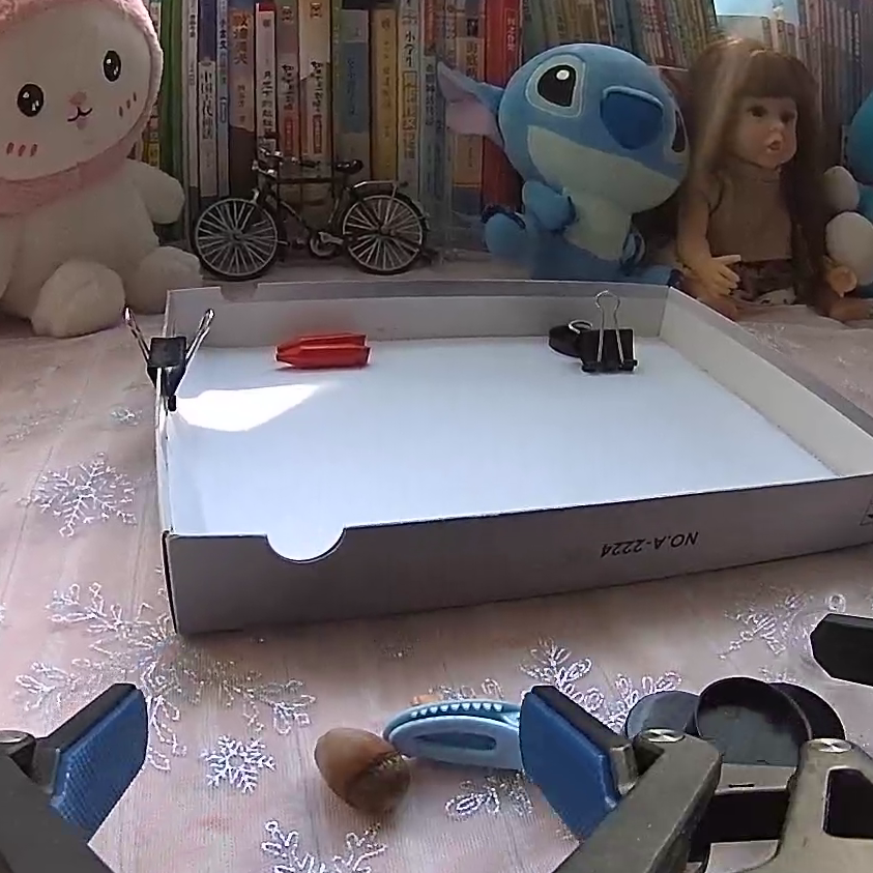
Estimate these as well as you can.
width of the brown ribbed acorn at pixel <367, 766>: 2 cm
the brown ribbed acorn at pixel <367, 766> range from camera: 17 cm
